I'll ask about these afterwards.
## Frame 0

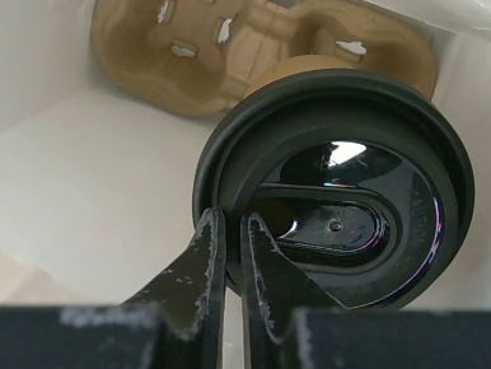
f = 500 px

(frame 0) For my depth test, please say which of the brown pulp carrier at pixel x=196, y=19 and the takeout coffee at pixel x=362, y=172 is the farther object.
the brown pulp carrier
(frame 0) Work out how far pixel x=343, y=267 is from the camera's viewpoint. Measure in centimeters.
15.4 cm
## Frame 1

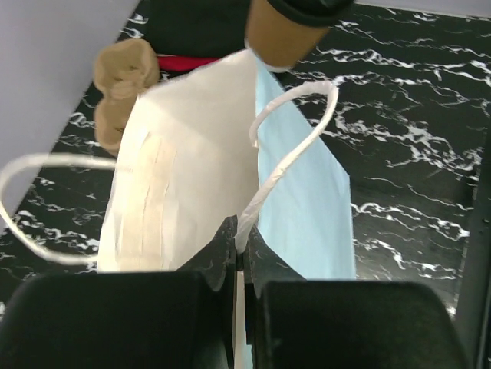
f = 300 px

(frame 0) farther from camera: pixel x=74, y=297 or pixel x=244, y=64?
pixel x=244, y=64
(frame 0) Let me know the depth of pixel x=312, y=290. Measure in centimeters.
8.6 cm
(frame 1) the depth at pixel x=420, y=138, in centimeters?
45.8 cm
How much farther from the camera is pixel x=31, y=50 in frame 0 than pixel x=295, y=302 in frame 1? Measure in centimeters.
22.2 cm
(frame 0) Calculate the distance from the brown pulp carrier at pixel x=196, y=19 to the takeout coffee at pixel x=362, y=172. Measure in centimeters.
24.1 cm
